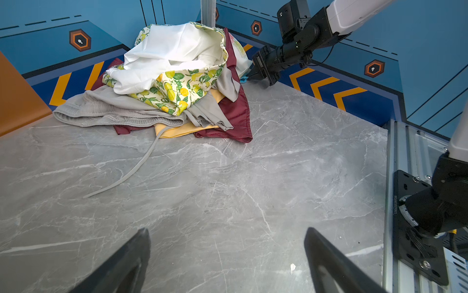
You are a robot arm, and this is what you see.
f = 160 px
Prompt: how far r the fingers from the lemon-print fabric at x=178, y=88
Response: 348 mm

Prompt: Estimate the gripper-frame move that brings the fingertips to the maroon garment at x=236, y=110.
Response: Right by 27 mm, down by 37 mm and forward by 373 mm

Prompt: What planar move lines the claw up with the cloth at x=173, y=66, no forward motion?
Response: Left by 124 mm and up by 66 mm

